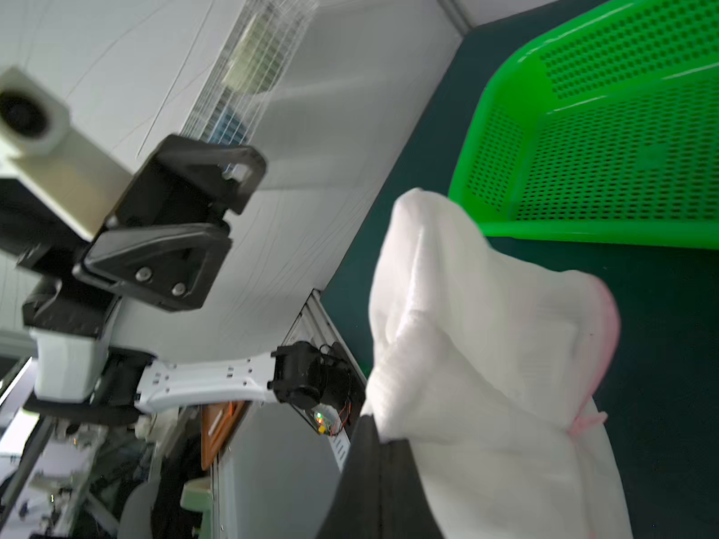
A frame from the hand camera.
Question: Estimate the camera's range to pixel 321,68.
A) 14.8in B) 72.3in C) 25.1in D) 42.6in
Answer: C

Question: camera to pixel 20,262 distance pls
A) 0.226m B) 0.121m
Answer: A

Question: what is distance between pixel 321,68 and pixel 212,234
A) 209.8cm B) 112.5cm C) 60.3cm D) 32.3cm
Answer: C

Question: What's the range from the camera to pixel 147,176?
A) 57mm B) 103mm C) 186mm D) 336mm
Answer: C

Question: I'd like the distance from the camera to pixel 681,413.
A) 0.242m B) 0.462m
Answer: A

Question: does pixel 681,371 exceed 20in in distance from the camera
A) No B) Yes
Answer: A

